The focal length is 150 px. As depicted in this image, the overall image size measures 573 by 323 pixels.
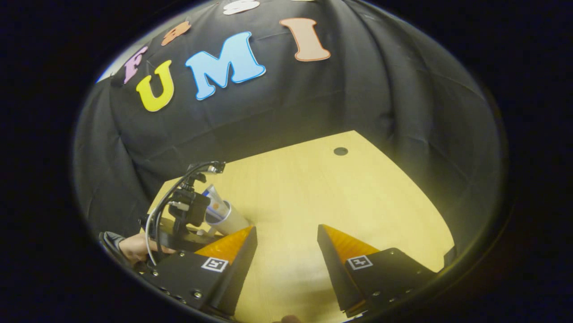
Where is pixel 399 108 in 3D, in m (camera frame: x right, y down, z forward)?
(0.499, -0.292, 0.448)

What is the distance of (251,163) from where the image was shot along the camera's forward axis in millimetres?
628

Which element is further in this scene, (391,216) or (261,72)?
(261,72)

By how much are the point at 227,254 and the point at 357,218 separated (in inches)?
11.81

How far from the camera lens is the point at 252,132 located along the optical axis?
0.651 meters

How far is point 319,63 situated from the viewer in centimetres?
45.4

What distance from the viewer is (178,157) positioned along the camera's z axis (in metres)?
0.704

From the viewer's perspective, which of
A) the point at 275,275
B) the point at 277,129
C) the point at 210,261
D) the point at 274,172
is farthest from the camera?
the point at 277,129

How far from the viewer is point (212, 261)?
0.222ft

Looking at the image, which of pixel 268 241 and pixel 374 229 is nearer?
pixel 374 229

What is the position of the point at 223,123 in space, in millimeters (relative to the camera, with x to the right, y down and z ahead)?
(-304, -233, 618)

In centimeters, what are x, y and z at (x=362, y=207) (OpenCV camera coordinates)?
(18.8, 11.6, 31.0)

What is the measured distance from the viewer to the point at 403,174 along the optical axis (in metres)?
0.341

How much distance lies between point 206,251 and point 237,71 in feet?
2.229

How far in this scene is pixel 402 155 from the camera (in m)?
0.527

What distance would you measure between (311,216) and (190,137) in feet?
2.433

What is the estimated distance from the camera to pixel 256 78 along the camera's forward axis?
0.496 metres

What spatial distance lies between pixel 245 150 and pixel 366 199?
1.952 feet

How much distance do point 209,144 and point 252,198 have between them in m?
0.462

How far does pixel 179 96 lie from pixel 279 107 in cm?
54.2

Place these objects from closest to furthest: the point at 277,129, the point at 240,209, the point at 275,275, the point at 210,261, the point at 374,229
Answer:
the point at 210,261 < the point at 275,275 < the point at 374,229 < the point at 240,209 < the point at 277,129

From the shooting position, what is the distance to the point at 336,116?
2.010 ft

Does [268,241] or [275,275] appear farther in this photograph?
[268,241]
